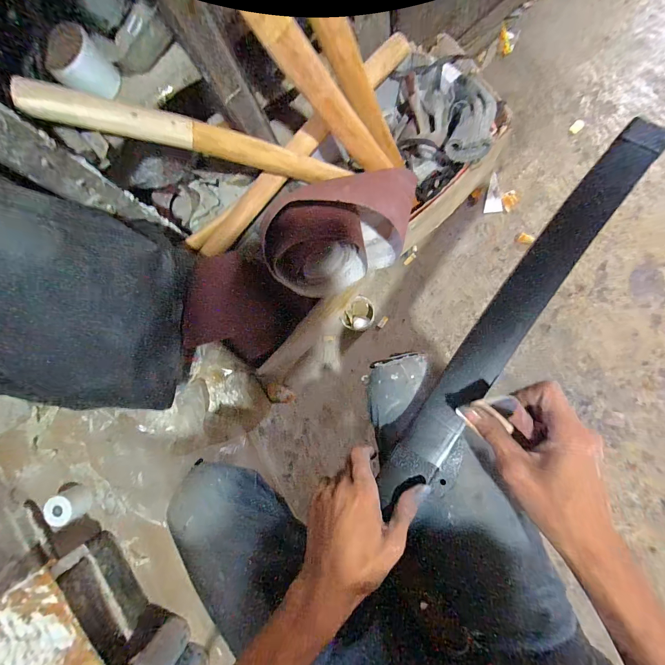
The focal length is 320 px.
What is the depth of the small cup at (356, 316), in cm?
63.7
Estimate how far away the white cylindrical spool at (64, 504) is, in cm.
67.4
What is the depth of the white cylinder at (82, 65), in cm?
39.5
